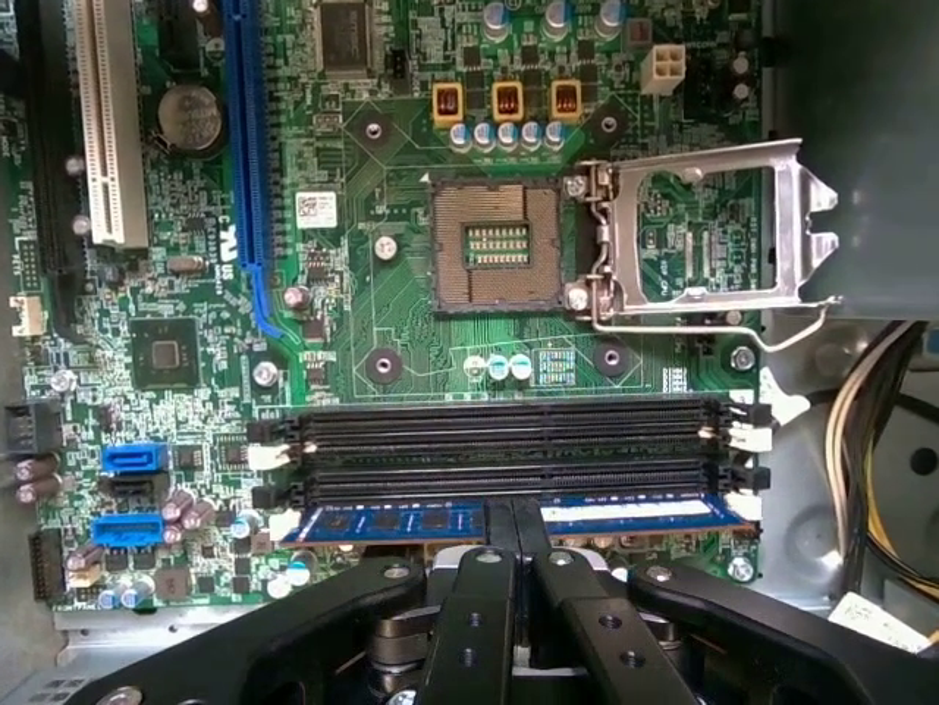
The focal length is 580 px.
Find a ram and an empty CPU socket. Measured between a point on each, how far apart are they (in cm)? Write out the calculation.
Ram: pixel (385, 520), depth ≈ 17.9 cm
Empty CPU socket: pixel (492, 244), depth ≈ 18.7 cm
Gap across the image ≈ 9.3 cm
Depth gap = 18.7 - 17.9 = 0.8 cm
Straight-line distance = sqrt(gap across the image^2 + depth gap^2) = sqrt(9.3^2 + 0.8^2) = 9.3 cm
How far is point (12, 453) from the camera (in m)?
0.18
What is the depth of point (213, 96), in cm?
17.8
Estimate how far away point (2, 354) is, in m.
0.18
